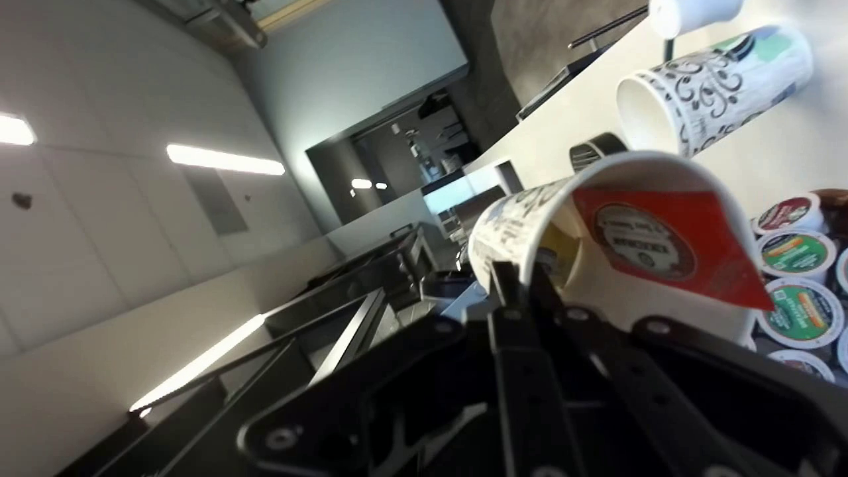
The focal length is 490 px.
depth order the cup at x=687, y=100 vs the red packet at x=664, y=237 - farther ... cup
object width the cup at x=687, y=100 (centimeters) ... 6.8
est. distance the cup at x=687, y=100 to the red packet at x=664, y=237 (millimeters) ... 221
